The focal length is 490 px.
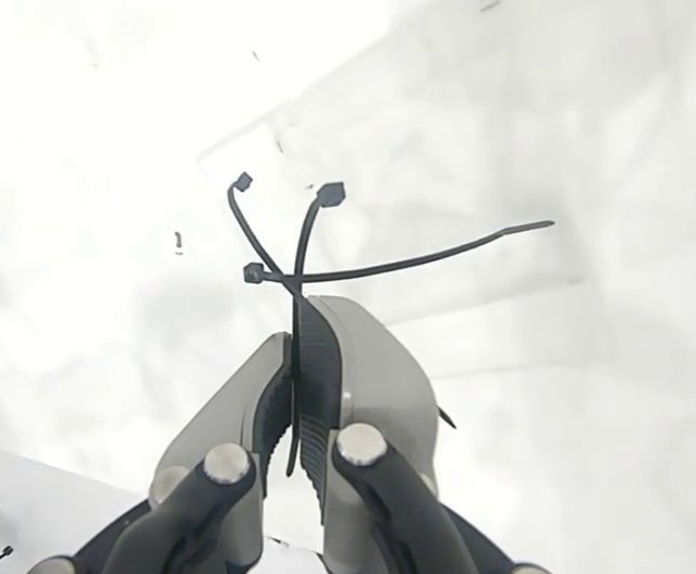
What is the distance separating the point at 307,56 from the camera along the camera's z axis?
0.542 ft

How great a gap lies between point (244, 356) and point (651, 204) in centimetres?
17.6

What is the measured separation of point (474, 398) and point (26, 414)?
1.219 feet

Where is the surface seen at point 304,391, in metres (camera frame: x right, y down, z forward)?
(-0.011, 0.025, 0.112)

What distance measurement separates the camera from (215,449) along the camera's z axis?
3.27 inches

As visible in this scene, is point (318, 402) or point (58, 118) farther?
point (58, 118)

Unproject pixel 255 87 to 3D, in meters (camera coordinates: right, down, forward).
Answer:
(-0.034, -0.070, 0.177)

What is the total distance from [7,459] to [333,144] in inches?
114.22

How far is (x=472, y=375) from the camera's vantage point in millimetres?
197

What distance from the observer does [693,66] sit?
13.4 centimetres

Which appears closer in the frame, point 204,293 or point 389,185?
point 389,185

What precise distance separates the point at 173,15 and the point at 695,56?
0.157 metres

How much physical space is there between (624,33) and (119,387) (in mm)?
304

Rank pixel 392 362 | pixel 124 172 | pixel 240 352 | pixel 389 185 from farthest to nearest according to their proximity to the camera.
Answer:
1. pixel 240 352
2. pixel 124 172
3. pixel 389 185
4. pixel 392 362

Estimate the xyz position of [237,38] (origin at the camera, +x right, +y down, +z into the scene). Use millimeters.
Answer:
(-39, -84, 171)

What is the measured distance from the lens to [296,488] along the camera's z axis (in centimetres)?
27.6

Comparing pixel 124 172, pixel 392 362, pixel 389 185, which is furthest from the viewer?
pixel 124 172

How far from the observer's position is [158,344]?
0.865ft

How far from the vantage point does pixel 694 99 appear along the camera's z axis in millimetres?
137

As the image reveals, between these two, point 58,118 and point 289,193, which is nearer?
point 289,193

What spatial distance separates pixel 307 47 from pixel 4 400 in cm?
39.5

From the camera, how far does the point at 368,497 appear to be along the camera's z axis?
79 mm

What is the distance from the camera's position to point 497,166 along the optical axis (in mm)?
159
